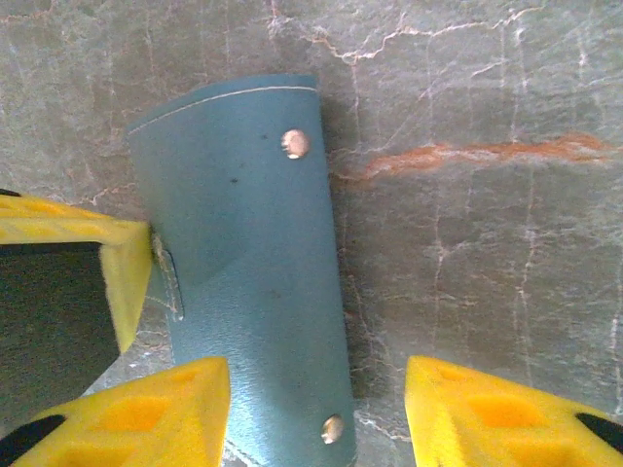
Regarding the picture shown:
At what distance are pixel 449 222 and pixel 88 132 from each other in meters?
0.144

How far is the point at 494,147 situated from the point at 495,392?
0.178 feet

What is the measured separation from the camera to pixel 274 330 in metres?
0.097

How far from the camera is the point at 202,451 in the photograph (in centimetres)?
7.6

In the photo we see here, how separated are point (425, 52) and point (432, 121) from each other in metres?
0.017

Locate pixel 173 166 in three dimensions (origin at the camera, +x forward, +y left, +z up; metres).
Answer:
(0.098, 0.036, 0.016)

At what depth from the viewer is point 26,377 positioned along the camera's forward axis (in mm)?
86

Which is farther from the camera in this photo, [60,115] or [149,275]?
[60,115]

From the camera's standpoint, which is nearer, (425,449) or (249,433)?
(425,449)

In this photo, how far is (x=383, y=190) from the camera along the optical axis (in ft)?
0.342

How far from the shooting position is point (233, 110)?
87mm

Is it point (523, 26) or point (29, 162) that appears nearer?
point (523, 26)

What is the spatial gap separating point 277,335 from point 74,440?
4.8 centimetres

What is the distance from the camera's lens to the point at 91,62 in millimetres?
145

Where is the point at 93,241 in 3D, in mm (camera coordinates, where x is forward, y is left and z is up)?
(94, 55, -3)

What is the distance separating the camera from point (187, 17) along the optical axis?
0.398ft

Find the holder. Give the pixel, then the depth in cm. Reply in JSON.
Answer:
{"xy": [243, 242], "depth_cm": 9.3}

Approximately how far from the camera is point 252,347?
0.322 feet
